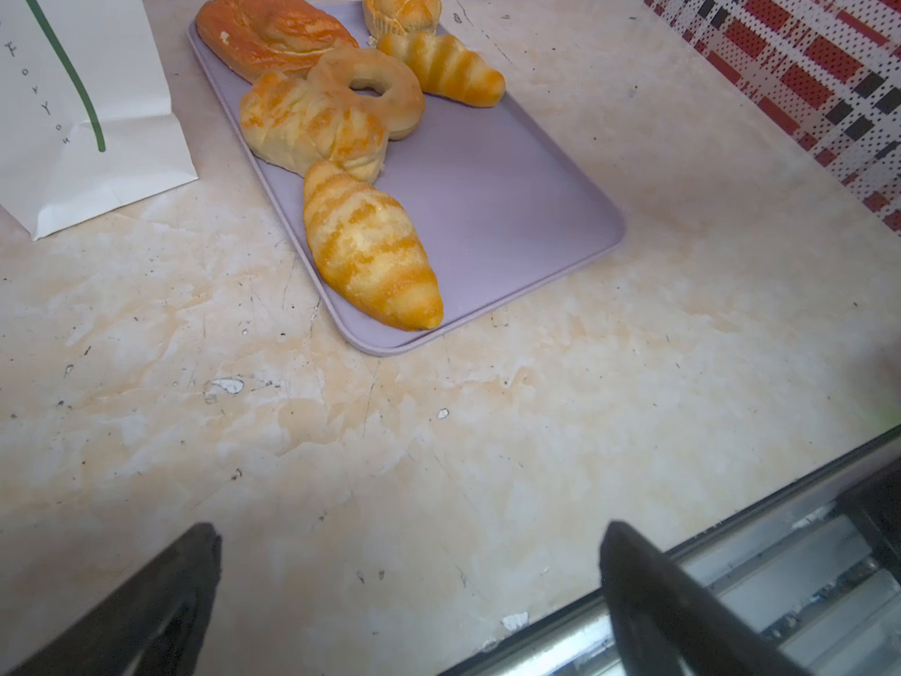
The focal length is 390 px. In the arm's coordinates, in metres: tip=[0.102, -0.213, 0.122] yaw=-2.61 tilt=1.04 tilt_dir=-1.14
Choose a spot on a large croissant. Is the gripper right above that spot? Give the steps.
Large croissant: pixel (366, 249)
Spot straight below the gripper: (361, 570)
Offset right in the picture: about -0.010 m
Offset up in the picture: about 0.154 m
Picture right, in the arm's axes = (cos(yaw), sin(yaw)) = (cos(-2.61), sin(-2.61)) = (-0.862, -0.507)
Picture up, in the arm's axes = (-sin(yaw), cos(yaw)) = (0.507, -0.862)
Move = offset right * picture right + offset up * picture up = -0.010 * (-0.862, -0.507) + 0.154 * (0.507, -0.862) = (0.087, -0.128) m
New position = tip + move = (0.102, -0.213) + (0.087, -0.128) = (0.189, -0.341) m
Distance to move = sqrt(0.087^2 + (-0.128)^2) = 0.155 m
Lined up (within 0.02 m)? 0.155 >= 0.02, so no
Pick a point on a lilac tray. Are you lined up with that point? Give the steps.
Lilac tray: pixel (505, 208)
Spot straight below the gripper: (361, 570)
Offset right in the picture: about 0.107 m
Offset up in the picture: about 0.247 m
Picture right, in the arm's axes = (cos(yaw), sin(yaw)) = (cos(-2.61), sin(-2.61)) = (-0.862, -0.507)
Picture up, in the arm's axes = (-sin(yaw), cos(yaw)) = (0.507, -0.862)
Move = offset right * picture right + offset up * picture up = 0.107 * (-0.862, -0.507) + 0.247 * (0.507, -0.862) = (0.033, -0.267) m
New position = tip + move = (0.102, -0.213) + (0.033, -0.267) = (0.135, -0.480) m
Distance to move = sqrt(0.033^2 + (-0.267)^2) = 0.269 m
Lined up (within 0.02 m)? 0.269 >= 0.02, so no
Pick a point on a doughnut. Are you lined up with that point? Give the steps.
Doughnut: pixel (400, 114)
Spot straight below the gripper: (361, 570)
Offset right in the picture: about 0.011 m
Offset up in the picture: about 0.311 m
Picture right, in the arm's axes = (cos(yaw), sin(yaw)) = (cos(-2.61), sin(-2.61)) = (-0.862, -0.507)
Picture up, in the arm's axes = (-sin(yaw), cos(yaw)) = (0.507, -0.862)
Move = offset right * picture right + offset up * picture up = 0.011 * (-0.862, -0.507) + 0.311 * (0.507, -0.862) = (0.148, -0.274) m
New position = tip + move = (0.102, -0.213) + (0.148, -0.274) = (0.250, -0.487) m
Distance to move = sqrt(0.148^2 + (-0.274)^2) = 0.311 m
Lined up (within 0.02 m)? 0.311 >= 0.02, so no
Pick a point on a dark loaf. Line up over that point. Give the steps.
Dark loaf: pixel (269, 32)
Spot straight below the gripper: (361, 570)
Offset right in the picture: about -0.105 m
Offset up in the picture: about 0.368 m
Picture right, in the arm's axes = (cos(yaw), sin(yaw)) = (cos(-2.61), sin(-2.61)) = (-0.862, -0.507)
Picture up, in the arm's axes = (-sin(yaw), cos(yaw)) = (0.507, -0.862)
Move = offset right * picture right + offset up * picture up = -0.105 * (-0.862, -0.507) + 0.368 * (0.507, -0.862) = (0.277, -0.264) m
New position = tip + move = (0.102, -0.213) + (0.277, -0.264) = (0.379, -0.477) m
Distance to move = sqrt(0.277^2 + (-0.264)^2) = 0.383 m
Already lined up (within 0.02 m)? 0.383 >= 0.02, so no
